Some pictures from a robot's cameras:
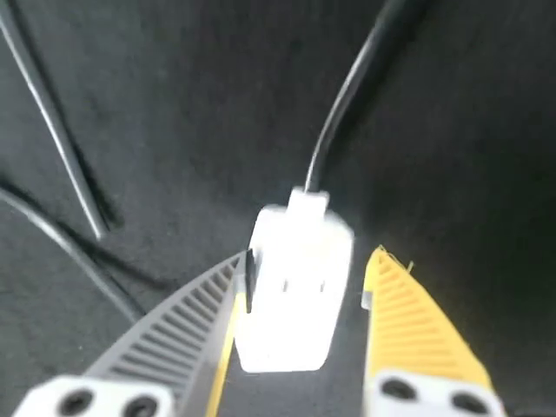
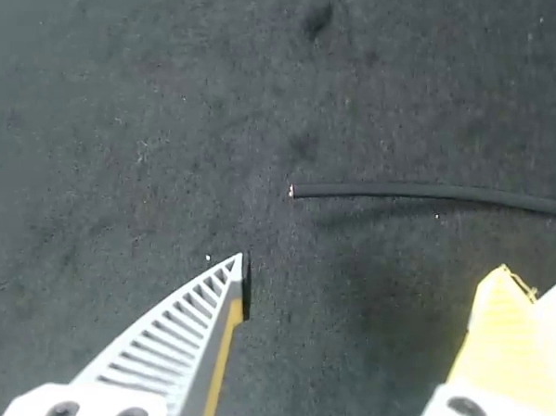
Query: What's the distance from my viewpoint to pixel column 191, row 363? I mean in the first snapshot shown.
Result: 3.3 inches from the camera.
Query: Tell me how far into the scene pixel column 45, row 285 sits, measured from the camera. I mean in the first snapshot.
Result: Estimated at 6.4 inches.
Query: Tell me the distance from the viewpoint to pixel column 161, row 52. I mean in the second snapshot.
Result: 8.6 inches.
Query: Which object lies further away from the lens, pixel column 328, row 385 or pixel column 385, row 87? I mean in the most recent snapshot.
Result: It's pixel column 385, row 87.
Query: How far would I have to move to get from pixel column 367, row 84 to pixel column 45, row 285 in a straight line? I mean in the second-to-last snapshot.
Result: Estimated: 5.7 inches.
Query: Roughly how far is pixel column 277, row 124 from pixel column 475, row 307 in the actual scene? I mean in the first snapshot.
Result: My estimate is 3.8 inches.
